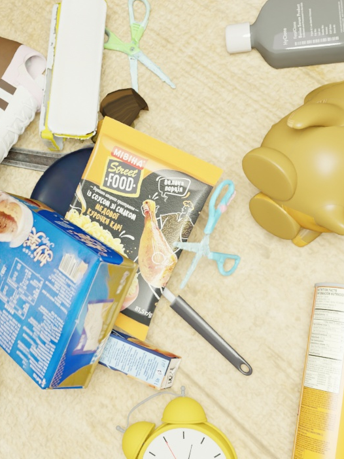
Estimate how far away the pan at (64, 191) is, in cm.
73.5
